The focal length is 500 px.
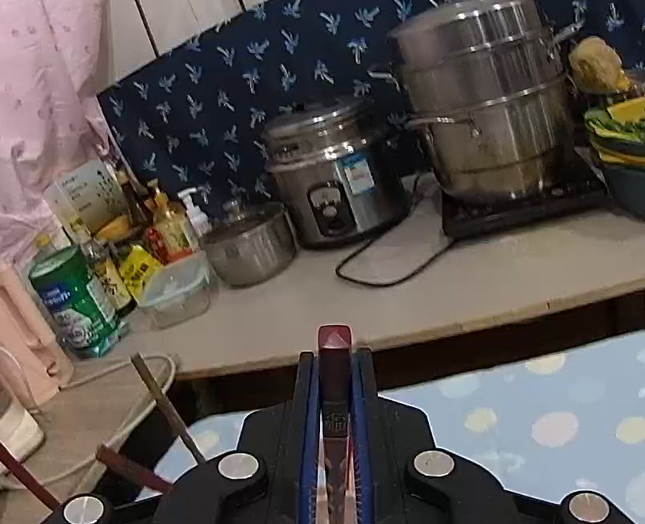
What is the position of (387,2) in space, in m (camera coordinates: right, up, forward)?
(0.139, 0.565, 0.981)

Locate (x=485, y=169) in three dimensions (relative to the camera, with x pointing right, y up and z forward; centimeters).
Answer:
(25.8, 14.5, 75.4)

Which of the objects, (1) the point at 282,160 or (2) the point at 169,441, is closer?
(2) the point at 169,441

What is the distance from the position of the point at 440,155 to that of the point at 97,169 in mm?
931

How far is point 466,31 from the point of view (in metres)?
0.654

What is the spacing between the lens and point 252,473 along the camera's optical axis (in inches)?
3.05

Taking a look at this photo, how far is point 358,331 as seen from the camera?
69.5 centimetres

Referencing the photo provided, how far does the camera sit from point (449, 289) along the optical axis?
70.3 centimetres

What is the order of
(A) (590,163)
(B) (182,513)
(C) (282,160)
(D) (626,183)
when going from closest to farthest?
(B) (182,513) < (D) (626,183) < (A) (590,163) < (C) (282,160)

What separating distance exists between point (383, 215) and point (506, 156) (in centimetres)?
29.3

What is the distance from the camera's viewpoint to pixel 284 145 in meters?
0.922

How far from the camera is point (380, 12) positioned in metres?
0.995

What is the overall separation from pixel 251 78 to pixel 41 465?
3.086ft

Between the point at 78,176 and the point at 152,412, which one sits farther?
the point at 78,176

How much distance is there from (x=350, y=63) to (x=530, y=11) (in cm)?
49.5

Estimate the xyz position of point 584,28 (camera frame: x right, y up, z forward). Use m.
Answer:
(0.557, 0.496, 0.877)

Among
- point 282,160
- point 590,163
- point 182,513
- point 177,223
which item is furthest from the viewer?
point 177,223

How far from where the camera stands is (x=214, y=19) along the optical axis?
3.889ft

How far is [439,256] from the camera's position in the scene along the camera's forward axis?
805mm

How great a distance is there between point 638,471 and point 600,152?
1.598 ft

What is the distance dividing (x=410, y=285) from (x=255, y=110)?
65.9 centimetres

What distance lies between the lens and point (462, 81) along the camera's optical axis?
69.7 centimetres

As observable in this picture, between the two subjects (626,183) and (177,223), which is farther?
(177,223)
